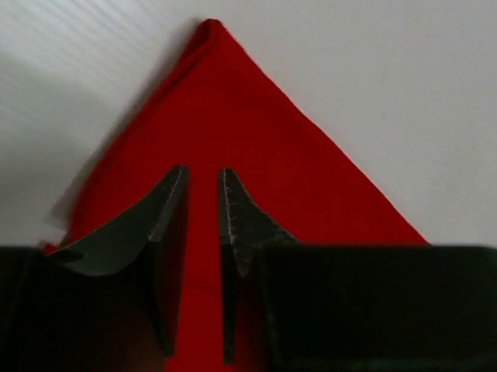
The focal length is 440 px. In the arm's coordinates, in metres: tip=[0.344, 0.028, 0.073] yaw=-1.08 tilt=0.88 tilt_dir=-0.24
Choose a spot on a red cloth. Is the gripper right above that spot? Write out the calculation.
Red cloth: pixel (217, 115)
Where the gripper would land: (125, 139)
Error right in the picture ≈ 0.049 m
Error up in the picture ≈ 0.003 m
Picture right, in the arm's axes = (cos(yaw), sin(yaw)) = (cos(-1.08), sin(-1.08)) = (0.471, -0.882)
Picture up, in the arm's axes = (-sin(yaw), cos(yaw)) = (0.882, 0.471)
Move = error right × picture right + error up × picture up = 0.049 × (0.471, -0.882) + 0.003 × (0.882, 0.471) = (0.026, -0.042) m
Goal = tip + move = (0.344, 0.028) + (0.026, -0.042) = (0.370, -0.014) m
Length of the move = √(0.026² + (-0.042)²) = 0.049 m
Lined up (within 0.02 m)? 0.049 ≥ 0.02, so no
